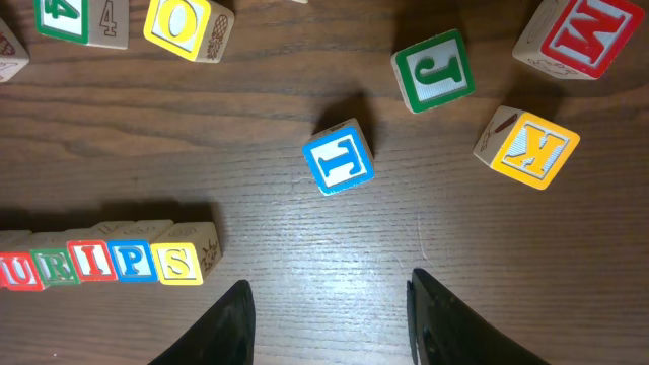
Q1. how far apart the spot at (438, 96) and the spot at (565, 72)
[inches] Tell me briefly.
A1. Somewhere around 2.4 in.

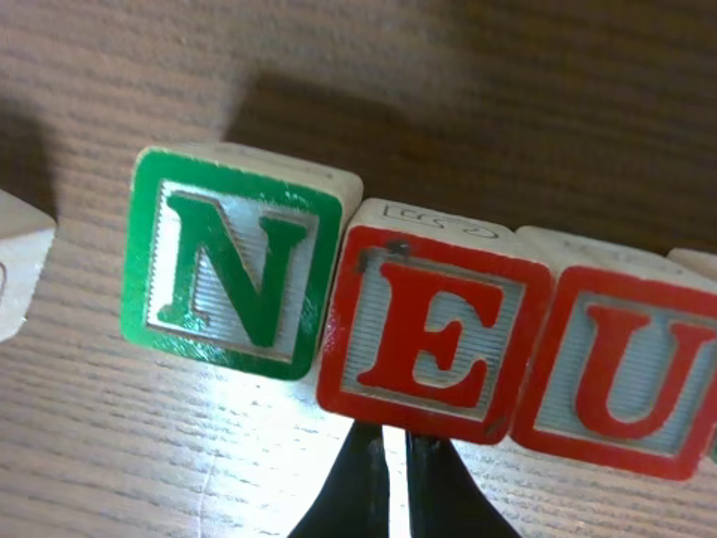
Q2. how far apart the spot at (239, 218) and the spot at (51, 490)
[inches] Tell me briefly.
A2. Somewhere around 4.1 in.

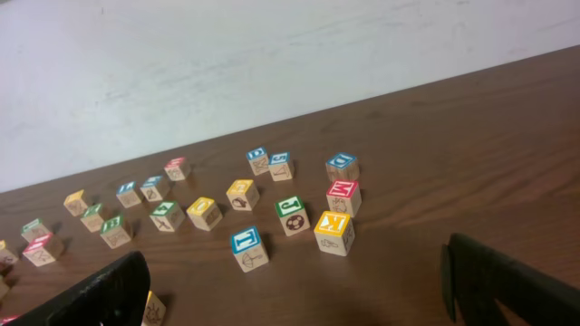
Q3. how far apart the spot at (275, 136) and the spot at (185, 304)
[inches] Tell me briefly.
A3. Somewhere around 13.7 in.

